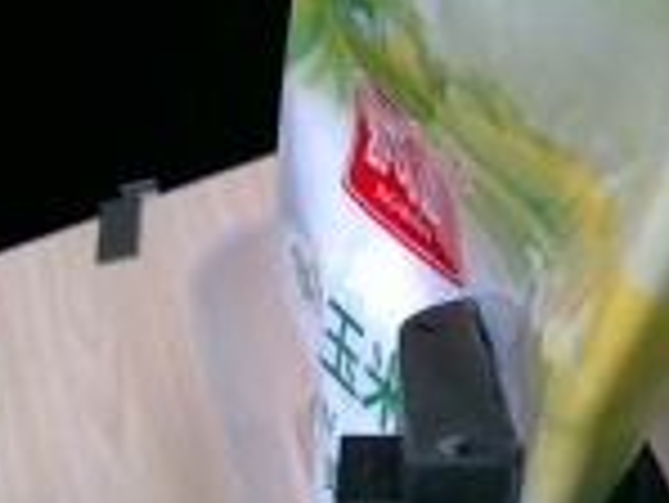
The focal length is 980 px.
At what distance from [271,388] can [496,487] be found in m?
0.305

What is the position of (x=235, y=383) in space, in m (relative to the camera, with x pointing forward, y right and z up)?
(0.346, -0.034, -0.047)

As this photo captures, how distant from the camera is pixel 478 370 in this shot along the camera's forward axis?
0.092 meters

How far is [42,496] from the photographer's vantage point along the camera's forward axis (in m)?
0.406

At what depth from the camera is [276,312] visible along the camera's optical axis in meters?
0.377

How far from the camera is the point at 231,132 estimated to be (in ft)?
3.599

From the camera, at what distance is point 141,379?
0.439 metres

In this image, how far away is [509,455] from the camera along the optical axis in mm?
78

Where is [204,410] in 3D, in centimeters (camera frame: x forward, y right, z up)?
(41.9, -5.5, -6.9)

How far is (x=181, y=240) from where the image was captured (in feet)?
1.630

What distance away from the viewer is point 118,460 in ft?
1.346

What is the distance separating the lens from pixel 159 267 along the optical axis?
0.488 m

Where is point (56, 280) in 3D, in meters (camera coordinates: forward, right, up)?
(0.497, -0.139, -0.015)
